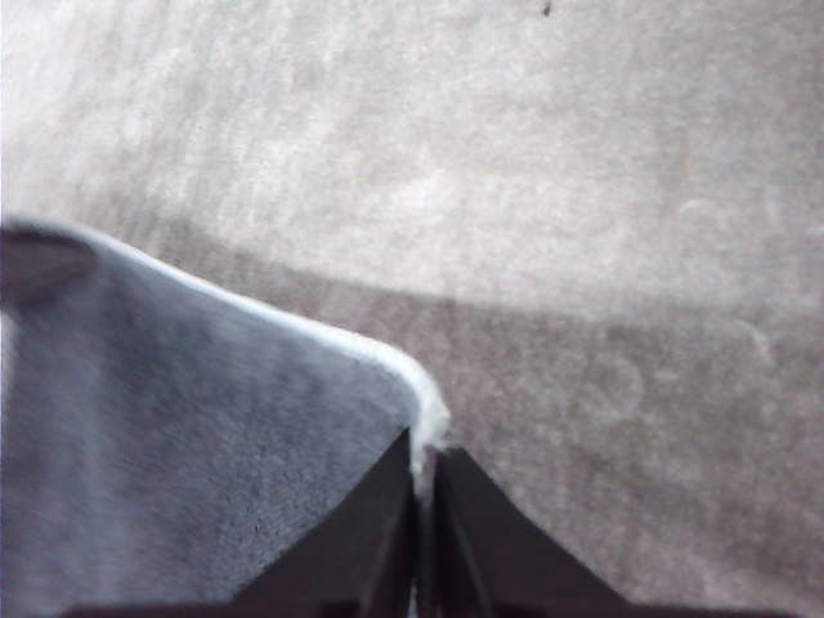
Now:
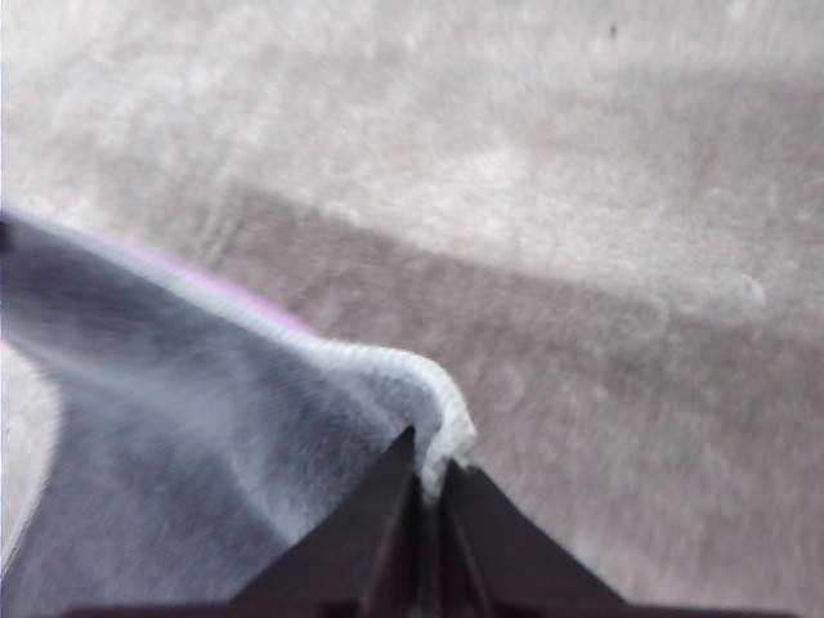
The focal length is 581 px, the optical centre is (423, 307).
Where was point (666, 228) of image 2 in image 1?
[630, 261]
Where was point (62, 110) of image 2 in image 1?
[24, 181]
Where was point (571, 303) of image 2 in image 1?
[519, 370]
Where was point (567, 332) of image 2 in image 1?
[517, 411]
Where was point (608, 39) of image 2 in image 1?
[541, 16]
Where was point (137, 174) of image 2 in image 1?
hidden
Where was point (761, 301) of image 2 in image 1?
[768, 359]
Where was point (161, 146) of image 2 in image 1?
[102, 210]
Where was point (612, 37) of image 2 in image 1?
[545, 13]
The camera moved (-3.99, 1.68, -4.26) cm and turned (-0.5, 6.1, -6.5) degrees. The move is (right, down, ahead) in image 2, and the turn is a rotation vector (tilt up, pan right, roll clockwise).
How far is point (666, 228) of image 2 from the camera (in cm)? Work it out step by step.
Match in image 1: (630, 261)
Lens distortion: small
Corrected for the turn = (630, 261) rotated by (0.5, -6.1, 6.5) degrees = (567, 277)
Shift in x = 567 - 666 = -99 px
Pixels from centre = 567 - 423 = 144 px
Depth = (focal length · move right - pixels from centre · move ahead) / shift = (581 · (-3.99) - 144 · (-4.26)) / (-99) = (-2318.19 - (-613.44)) / (-99) = -1704.75 / (-99) = 17.2 cm
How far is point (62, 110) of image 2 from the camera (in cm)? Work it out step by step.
Match in image 1: (24, 181)
Lens distortion: small
Corrected for the turn = (24, 181) rotated by (0.5, -6.1, 6.5) degrees = (-56, 113)
Shift in x = -56 - 62 = -118 px
Pixels from centre = -56 - 423 = -479 px
Depth = (focal length · move right - pixels from centre · move ahead) / shift = (581 · (-3.99) - (-479) · (-4.26)) / (-118) = (-2318.19 - 2040.54) / (-118) = -4358.73 / (-118) = 36.9 cm
